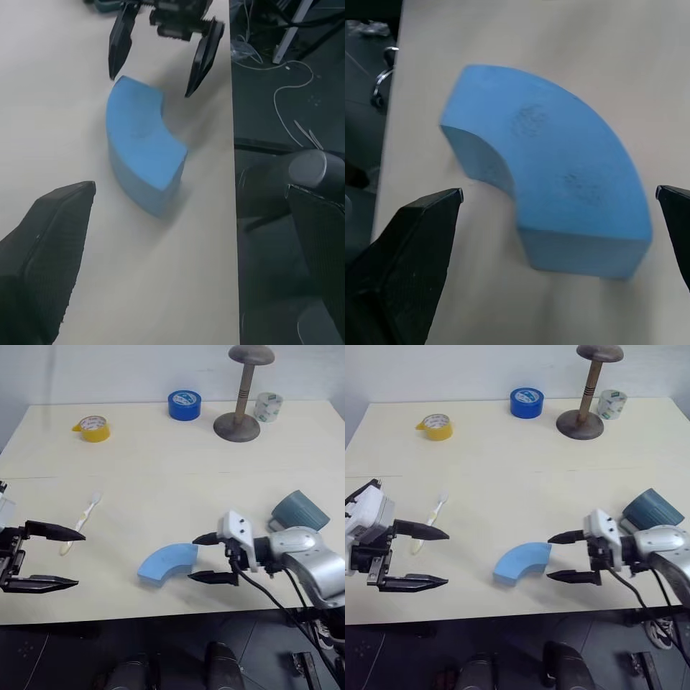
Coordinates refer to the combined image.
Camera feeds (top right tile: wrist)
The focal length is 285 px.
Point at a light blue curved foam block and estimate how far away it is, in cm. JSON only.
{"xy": [553, 165], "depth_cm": 10.9}
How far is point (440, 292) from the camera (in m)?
0.08
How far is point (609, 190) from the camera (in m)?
0.10
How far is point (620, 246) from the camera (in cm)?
10.2
